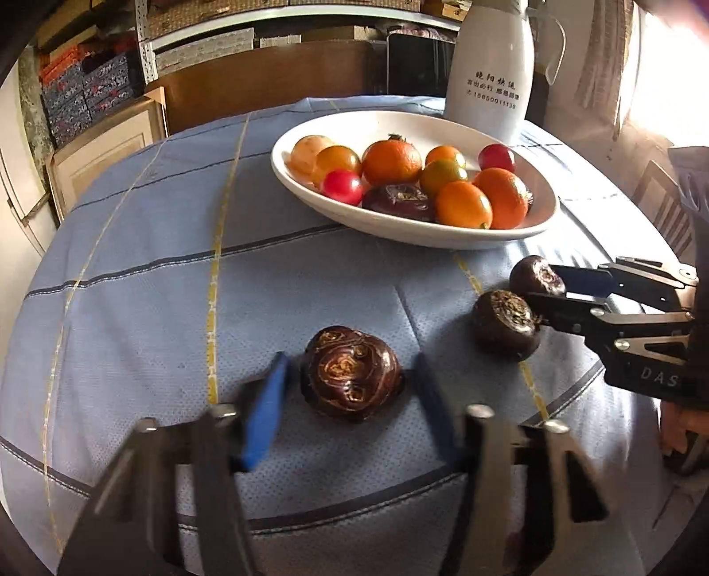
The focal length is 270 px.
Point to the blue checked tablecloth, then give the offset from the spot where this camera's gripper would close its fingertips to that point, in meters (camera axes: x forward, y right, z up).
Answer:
(156, 288), offset (0.023, -0.134, 0.037)

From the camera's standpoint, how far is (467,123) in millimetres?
339

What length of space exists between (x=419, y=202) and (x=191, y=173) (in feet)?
0.861

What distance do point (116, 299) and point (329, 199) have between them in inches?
6.72

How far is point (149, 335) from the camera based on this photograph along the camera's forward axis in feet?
0.432

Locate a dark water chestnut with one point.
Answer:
(350, 372)

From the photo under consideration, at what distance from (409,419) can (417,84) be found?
119.3cm

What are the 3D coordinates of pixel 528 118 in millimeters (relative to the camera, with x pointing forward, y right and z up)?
(1013, 960, 933)

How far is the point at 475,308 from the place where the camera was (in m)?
0.133

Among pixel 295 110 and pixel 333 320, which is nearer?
pixel 333 320

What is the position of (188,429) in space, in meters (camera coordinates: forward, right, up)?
(0.067, -0.051, -0.044)

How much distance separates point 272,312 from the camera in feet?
0.476

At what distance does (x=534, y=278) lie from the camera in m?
0.137

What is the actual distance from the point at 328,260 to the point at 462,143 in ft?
0.804

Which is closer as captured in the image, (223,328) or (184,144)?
(223,328)

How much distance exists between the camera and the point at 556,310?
113mm

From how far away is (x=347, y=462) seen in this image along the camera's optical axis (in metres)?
0.099

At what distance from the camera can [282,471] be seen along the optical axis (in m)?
0.095

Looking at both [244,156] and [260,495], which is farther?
[244,156]
